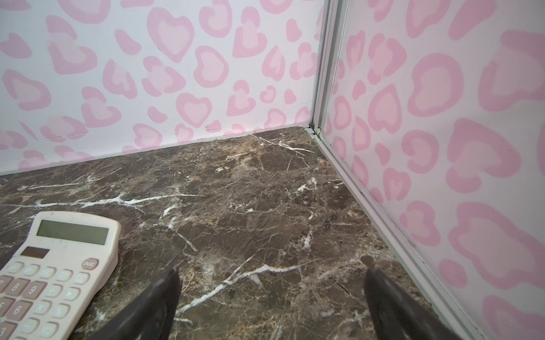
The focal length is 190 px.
Query: How far ahead along the tool axis is the pink calculator at pixel (53, 274) from the TCP?
A: 171 mm
B: 39 mm
C: 81 mm
Result: C
Query: is the pink calculator at pixel (53, 274) on the gripper's right side
A: No
B: Yes
Result: A
